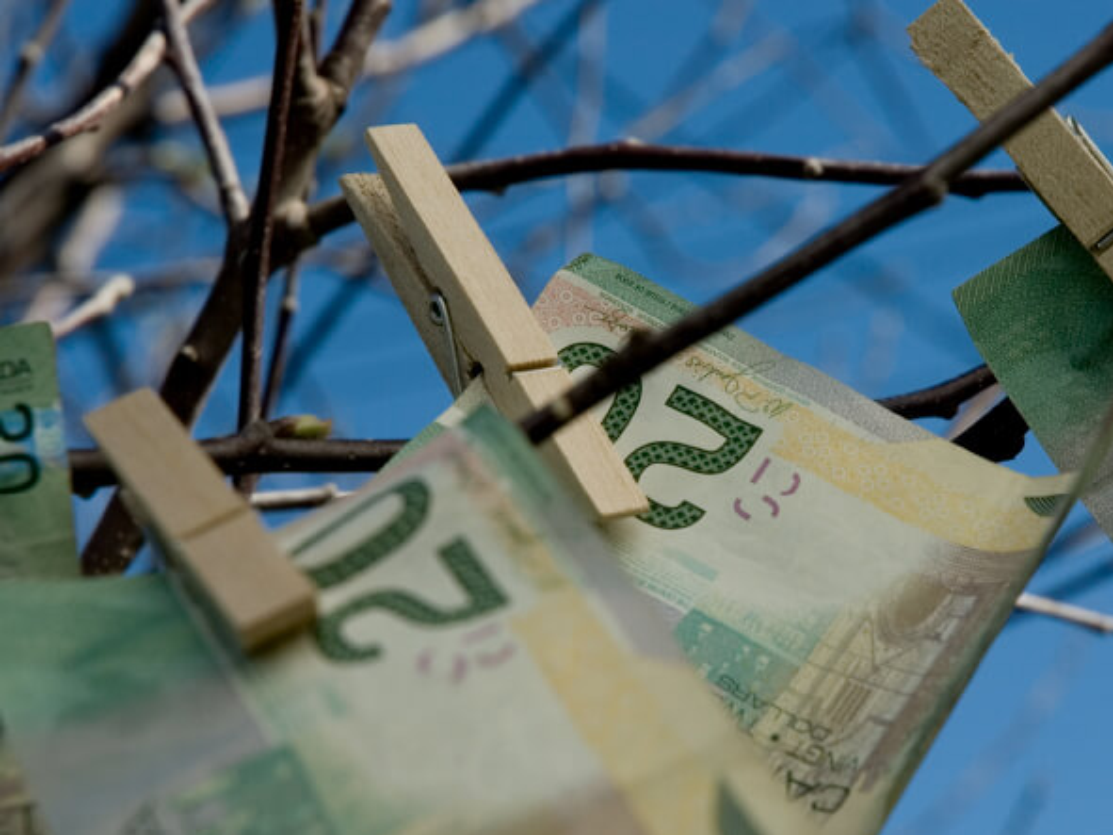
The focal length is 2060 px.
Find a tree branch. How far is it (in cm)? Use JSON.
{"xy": [257, 455], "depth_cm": 33.3}
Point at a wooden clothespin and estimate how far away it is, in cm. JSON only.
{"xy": [475, 306], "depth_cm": 28.8}
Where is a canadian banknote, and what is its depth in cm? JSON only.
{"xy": [803, 543], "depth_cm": 28.4}
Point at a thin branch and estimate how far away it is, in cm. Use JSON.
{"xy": [673, 163], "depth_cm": 39.4}
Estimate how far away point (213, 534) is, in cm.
23.2
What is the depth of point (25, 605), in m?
0.239
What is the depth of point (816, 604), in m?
0.277
